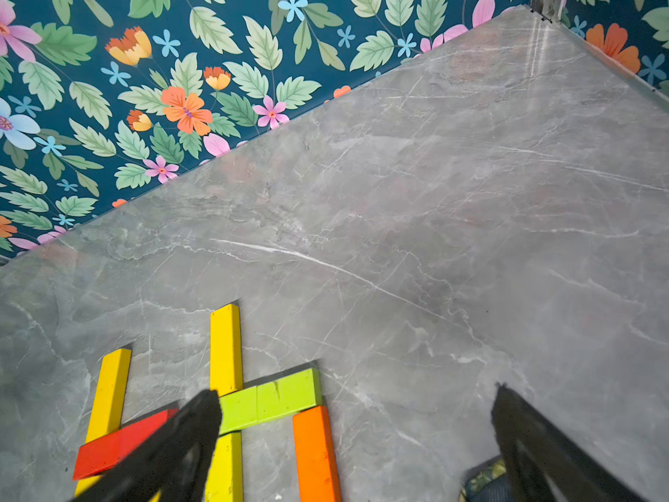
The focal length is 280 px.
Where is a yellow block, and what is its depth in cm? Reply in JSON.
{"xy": [225, 319], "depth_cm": 32.3}
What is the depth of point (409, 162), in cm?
35.5
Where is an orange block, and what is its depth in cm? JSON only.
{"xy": [317, 473], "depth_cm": 22.6}
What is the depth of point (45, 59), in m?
0.369
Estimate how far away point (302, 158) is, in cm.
42.8
